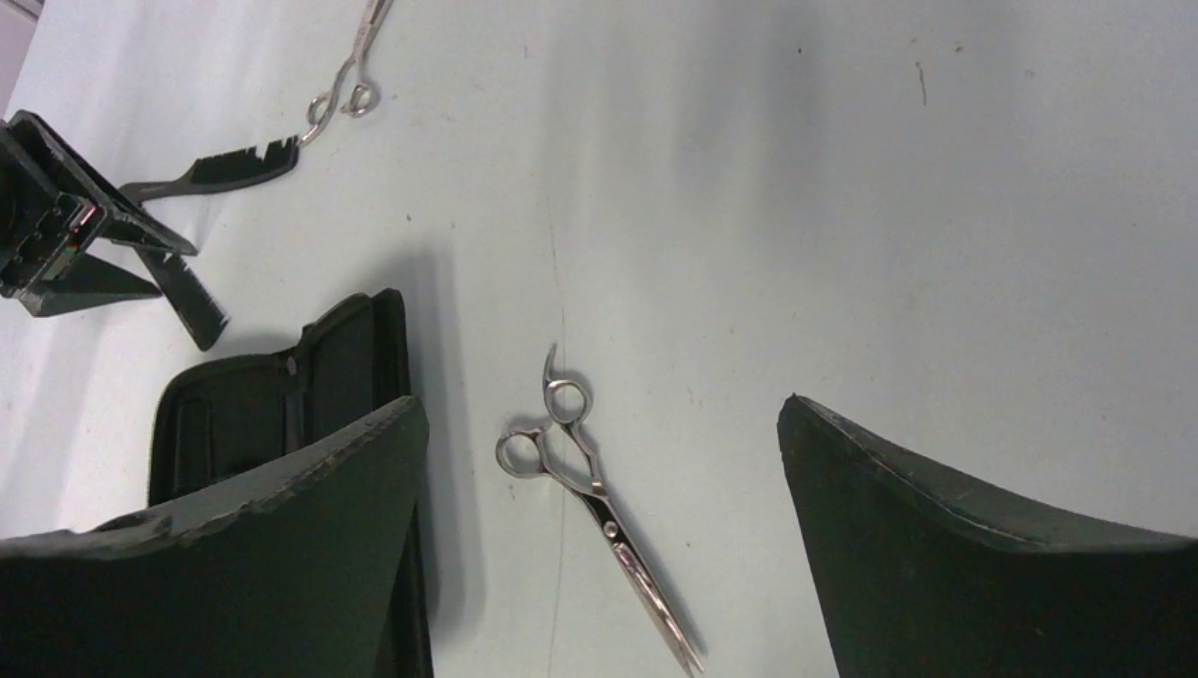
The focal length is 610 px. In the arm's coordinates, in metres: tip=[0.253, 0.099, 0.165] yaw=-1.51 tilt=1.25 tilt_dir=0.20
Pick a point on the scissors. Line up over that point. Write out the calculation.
Scissors: pixel (592, 493)
Where the gripper would land: (723, 478)
Gap right in the image ~ -0.064 m
Gap up in the image ~ -0.005 m
Image right, in the arm's axes = (cos(yaw), sin(yaw)) = (cos(-1.51), sin(-1.51)) = (0.061, -0.998)
Image up, in the arm's axes = (-sin(yaw), cos(yaw)) = (0.998, 0.061)
Move = gap right * image right + gap up * image up = -0.064 * (0.061, -0.998) + (-0.005) * (0.998, 0.061) = (-0.009, 0.064) m
Goal = tip + move = (0.253, 0.099) + (-0.009, 0.064) = (0.244, 0.163) m
Distance to move = sqrt((-0.009)**2 + 0.064**2) = 0.065 m
Lined up before the move (within 0.02 m)? 0.065 >= 0.02, so no
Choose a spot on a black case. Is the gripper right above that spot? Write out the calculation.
Black case: pixel (252, 406)
Where the gripper would land: (723, 478)
Gap right in the image ~ -0.292 m
Gap up in the image ~ 0.054 m
Image right, in the arm's axes = (cos(yaw), sin(yaw)) = (cos(-1.51), sin(-1.51)) = (0.061, -0.998)
Image up, in the arm's axes = (-sin(yaw), cos(yaw)) = (0.998, 0.061)
Move = gap right * image right + gap up * image up = -0.292 * (0.061, -0.998) + 0.054 * (0.998, 0.061) = (0.036, 0.295) m
Goal = tip + move = (0.253, 0.099) + (0.036, 0.295) = (0.289, 0.394) m
Distance to move = sqrt(0.036**2 + 0.295**2) = 0.297 m
Lined up (within 0.02 m)? 0.297 >= 0.02, so no
